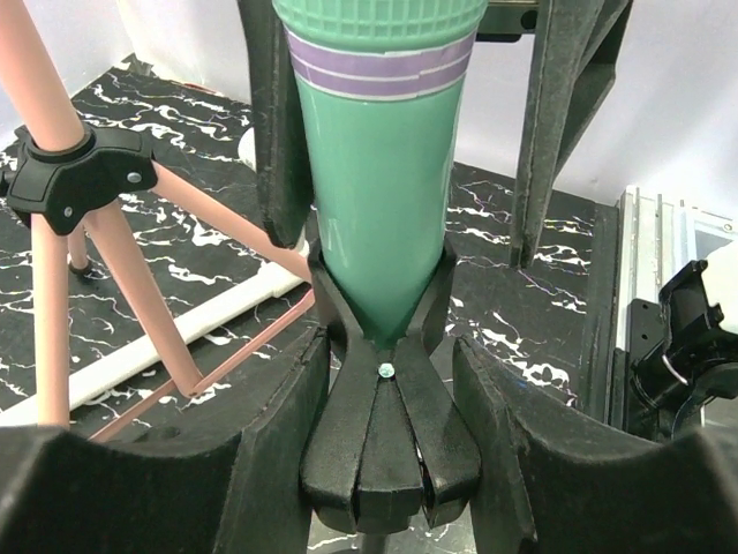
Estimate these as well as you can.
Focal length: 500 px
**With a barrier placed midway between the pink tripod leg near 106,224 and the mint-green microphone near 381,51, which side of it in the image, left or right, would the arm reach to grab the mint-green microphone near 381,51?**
right

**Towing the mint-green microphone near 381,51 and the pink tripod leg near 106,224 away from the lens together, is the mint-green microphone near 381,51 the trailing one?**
yes

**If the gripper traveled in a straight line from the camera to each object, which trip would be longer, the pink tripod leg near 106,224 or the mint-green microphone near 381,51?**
the pink tripod leg

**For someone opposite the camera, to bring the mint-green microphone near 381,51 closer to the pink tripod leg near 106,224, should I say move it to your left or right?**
right

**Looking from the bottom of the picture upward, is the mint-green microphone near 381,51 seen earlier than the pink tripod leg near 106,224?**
no

